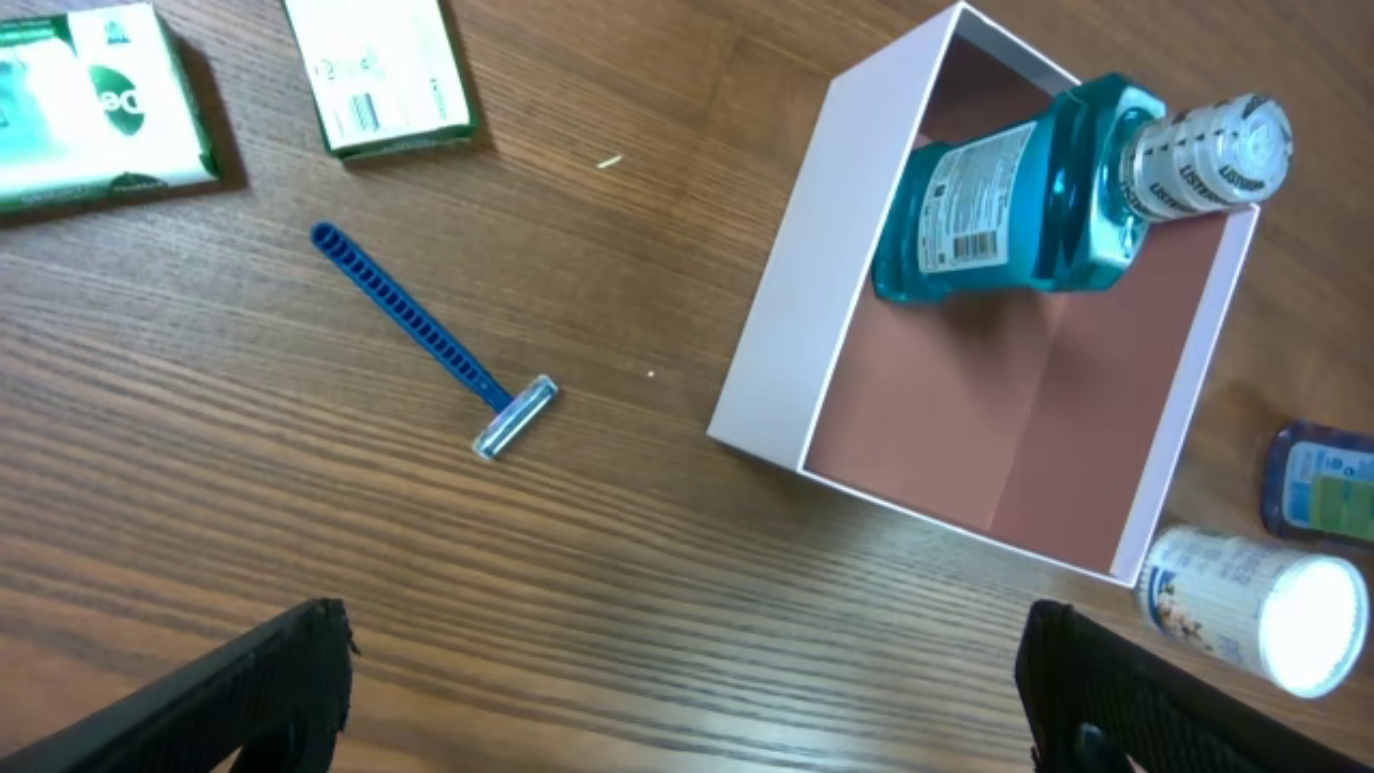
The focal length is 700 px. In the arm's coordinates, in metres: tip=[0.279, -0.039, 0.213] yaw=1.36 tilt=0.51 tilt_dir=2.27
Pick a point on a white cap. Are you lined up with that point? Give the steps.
White cap: at (1209, 157)
Where the gripper would land: (521, 432)
Gap right in the picture ≈ 0.185 m
Gap up in the picture ≈ 0.096 m
Picture right, in the arm's axes = (cos(yaw), sin(yaw)) = (cos(1.36), sin(1.36)) = (0.209, 0.978)
Picture up, in the arm's axes = (-sin(yaw), cos(yaw)) = (-0.978, 0.209)
Move = gap right · picture right + gap up · picture up = 0.185 · (0.209, 0.978) + 0.096 · (-0.978, 0.209) = (-0.055, 0.201) m
Goal = tip + move = (0.279, -0.039) + (-0.055, 0.201) = (0.224, 0.162) m
Distance to move = √((-0.055)² + 0.201²) = 0.208 m
Lined up (within 0.02 m)? 0.208 ≥ 0.02, so no
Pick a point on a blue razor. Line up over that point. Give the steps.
Blue razor: at (518, 409)
Where the gripper would land: (521, 432)
Gap right in the picture ≈ -0.002 m
Gap up in the picture ≈ 0.012 m
Picture right, in the arm's axes = (cos(yaw), sin(yaw)) = (cos(1.36), sin(1.36)) = (0.209, 0.978)
Picture up, in the arm's axes = (-sin(yaw), cos(yaw)) = (-0.978, 0.209)
Move = gap right · picture right + gap up · picture up = -0.002 · (0.209, 0.978) + 0.012 · (-0.978, 0.209) = (-0.012, 0.001) m
Goal = tip + move = (0.279, -0.039) + (-0.012, 0.001) = (0.267, -0.038) m
Distance to move = √((-0.012)² + 0.001²) = 0.012 m
Lined up before moving (within 0.02 m)? 0.012 < 0.02, so yes
